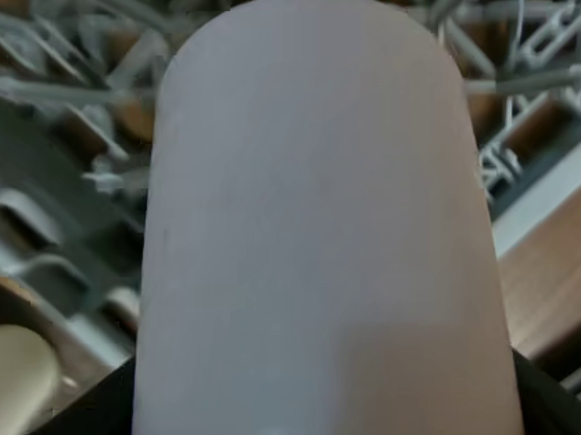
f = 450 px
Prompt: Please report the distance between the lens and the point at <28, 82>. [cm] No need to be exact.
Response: 19 cm.

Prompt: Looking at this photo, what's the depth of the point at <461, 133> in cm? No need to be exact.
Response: 9 cm.

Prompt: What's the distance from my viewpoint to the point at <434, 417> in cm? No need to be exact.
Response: 6 cm.

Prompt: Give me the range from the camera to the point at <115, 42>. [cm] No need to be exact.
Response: 25 cm.

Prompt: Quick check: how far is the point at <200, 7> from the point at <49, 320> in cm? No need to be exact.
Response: 22 cm.

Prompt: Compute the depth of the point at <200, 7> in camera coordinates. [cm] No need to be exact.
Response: 24 cm.

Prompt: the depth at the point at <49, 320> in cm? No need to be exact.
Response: 30 cm.

